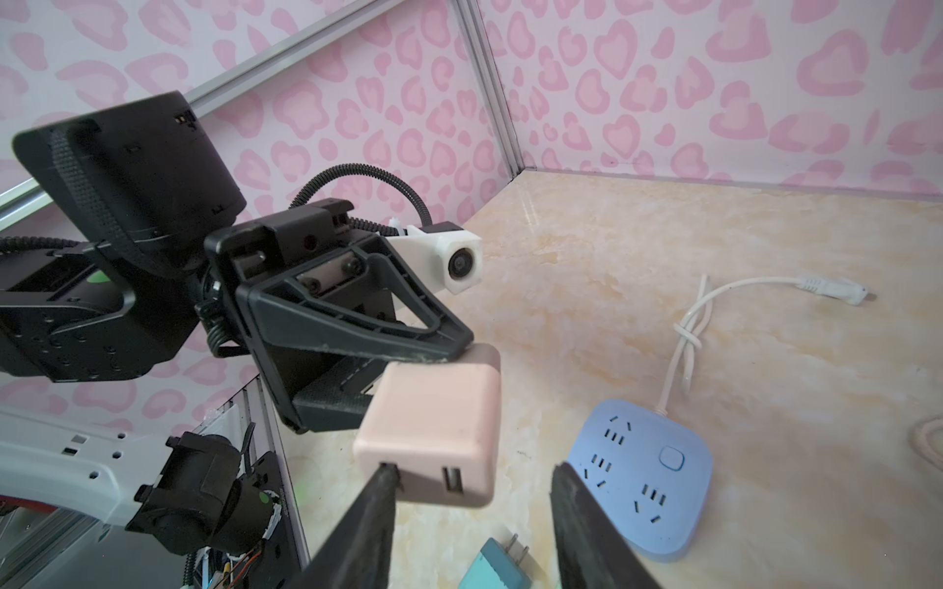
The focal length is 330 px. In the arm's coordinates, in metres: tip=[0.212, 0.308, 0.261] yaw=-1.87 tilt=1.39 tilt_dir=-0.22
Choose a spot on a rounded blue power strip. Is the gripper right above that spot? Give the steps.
Rounded blue power strip: pixel (642, 473)
Going straight down, the gripper lands at: (465, 484)
Error right in the image ≈ 0.064 m
Error up in the image ≈ 0.083 m
Image right, in the arm's axes = (cos(yaw), sin(yaw)) = (cos(-1.87), sin(-1.87)) = (-0.295, -0.956)
Image up, in the arm's axes = (-sin(yaw), cos(yaw)) = (0.956, -0.295)
Move = error right × image right + error up × image up = 0.064 × (-0.295, -0.956) + 0.083 × (0.956, -0.295) = (0.060, -0.086) m
New position = tip + move = (0.212, 0.308) + (0.060, -0.086) = (0.272, 0.222) m
Distance to move = √(0.060² + (-0.086)²) = 0.105 m
Lined up (within 0.02 m)? 0.105 ≥ 0.02, so no
